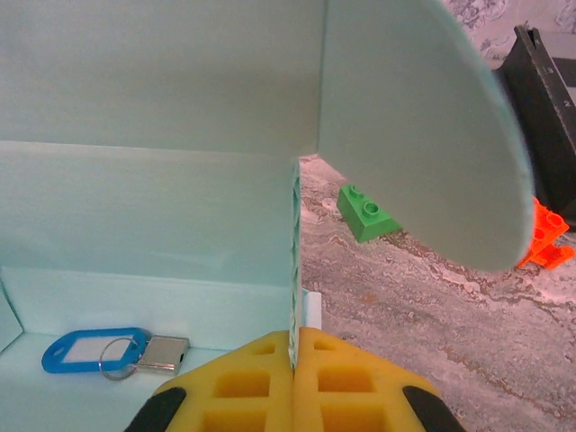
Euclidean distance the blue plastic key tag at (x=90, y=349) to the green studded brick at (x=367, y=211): 15.7 cm
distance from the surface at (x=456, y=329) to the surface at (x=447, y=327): 0.5 cm
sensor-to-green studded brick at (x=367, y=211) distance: 20.1 cm
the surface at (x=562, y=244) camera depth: 21.9 cm
